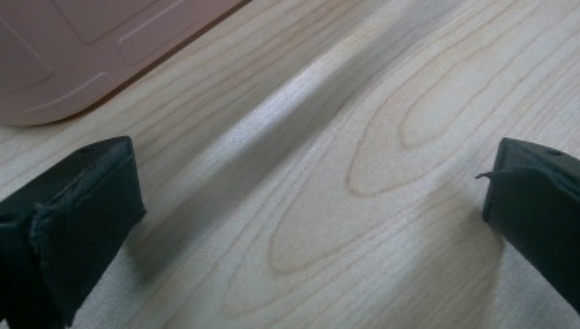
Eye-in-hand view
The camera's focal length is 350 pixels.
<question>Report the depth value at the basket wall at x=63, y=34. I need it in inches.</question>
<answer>3.1</answer>
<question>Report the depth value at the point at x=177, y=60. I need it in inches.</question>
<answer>4.5</answer>
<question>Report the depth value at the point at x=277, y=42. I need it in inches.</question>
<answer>4.6</answer>
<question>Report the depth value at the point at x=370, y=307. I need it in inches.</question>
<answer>3.5</answer>
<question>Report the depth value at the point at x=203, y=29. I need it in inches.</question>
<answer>4.6</answer>
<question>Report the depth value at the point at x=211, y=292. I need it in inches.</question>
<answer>3.5</answer>
